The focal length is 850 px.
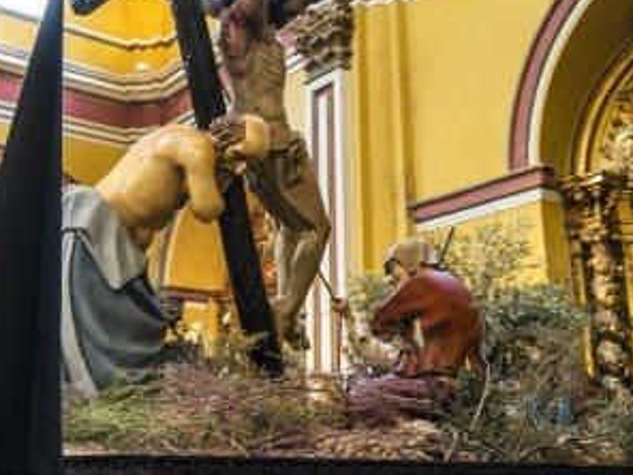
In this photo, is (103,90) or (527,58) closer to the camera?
(527,58)

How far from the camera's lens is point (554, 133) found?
881 centimetres

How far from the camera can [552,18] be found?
8.50 m

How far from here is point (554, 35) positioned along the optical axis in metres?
8.47

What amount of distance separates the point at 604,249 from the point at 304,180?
5976 mm

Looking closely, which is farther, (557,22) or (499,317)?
(557,22)

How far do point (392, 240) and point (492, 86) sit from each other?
6.32 feet

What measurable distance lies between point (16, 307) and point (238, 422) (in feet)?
3.66

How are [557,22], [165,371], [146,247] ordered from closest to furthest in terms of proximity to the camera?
[165,371] → [146,247] → [557,22]

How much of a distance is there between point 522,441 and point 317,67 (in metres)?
8.06

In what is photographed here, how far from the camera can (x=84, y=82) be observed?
565 inches

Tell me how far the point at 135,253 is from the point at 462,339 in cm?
106

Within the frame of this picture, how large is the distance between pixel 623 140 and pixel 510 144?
4.01 ft

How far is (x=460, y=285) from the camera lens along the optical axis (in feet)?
9.20

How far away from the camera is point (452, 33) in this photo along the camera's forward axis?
31.1ft

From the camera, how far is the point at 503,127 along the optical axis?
346 inches

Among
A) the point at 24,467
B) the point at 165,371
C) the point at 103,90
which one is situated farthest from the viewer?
the point at 103,90

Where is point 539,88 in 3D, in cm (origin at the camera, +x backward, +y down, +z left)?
(-855, -148, -219)

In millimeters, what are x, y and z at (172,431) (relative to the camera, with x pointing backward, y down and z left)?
(-1790, 407, 308)

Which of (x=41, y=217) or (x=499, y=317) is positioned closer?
(x=41, y=217)

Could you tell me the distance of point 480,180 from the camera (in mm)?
8930

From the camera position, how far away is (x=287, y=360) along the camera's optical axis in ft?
9.20

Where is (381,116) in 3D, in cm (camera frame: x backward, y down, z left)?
(-975, -139, -72)
